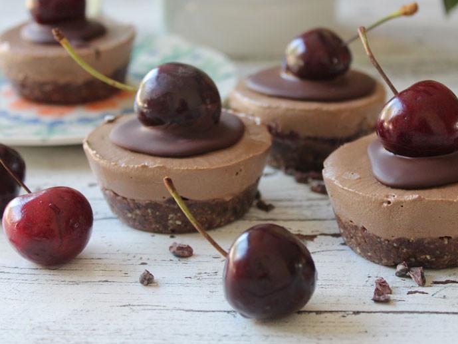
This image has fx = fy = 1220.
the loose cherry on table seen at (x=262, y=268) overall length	4.9cm.
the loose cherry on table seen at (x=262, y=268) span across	2.5cm.
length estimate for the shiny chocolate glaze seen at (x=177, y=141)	4.2cm.
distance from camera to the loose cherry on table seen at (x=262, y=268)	32.4cm.
